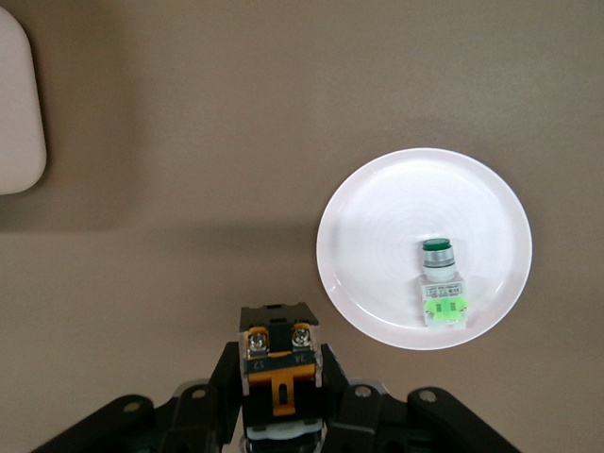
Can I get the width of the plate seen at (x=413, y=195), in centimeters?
18.6 cm.
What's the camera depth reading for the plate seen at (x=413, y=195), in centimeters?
32.7 cm.
